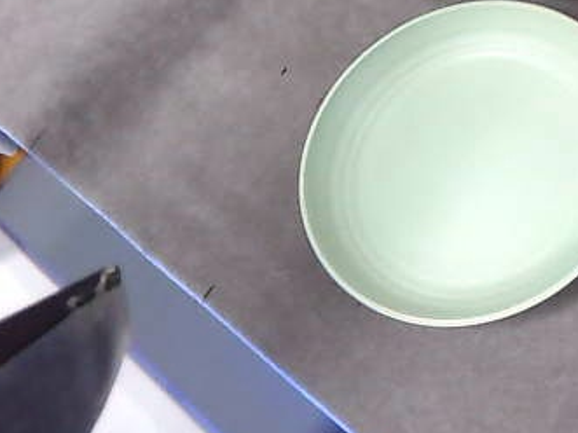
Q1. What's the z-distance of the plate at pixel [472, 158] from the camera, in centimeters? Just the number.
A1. 44.3

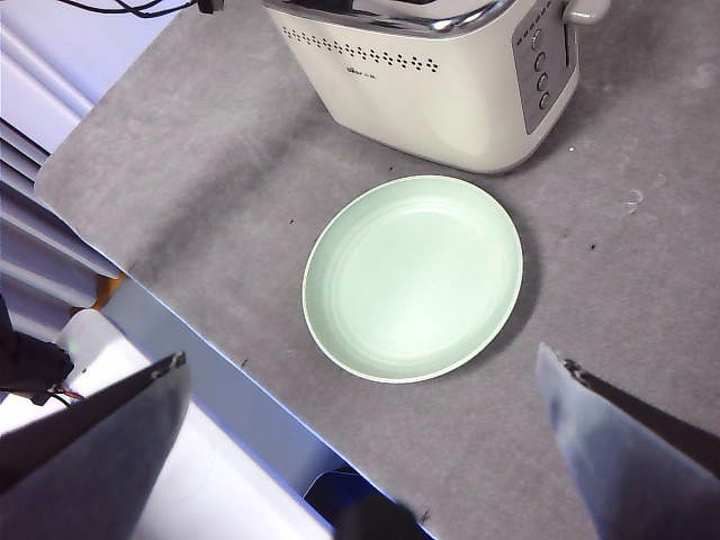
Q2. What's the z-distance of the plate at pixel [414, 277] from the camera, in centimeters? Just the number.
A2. 45.6

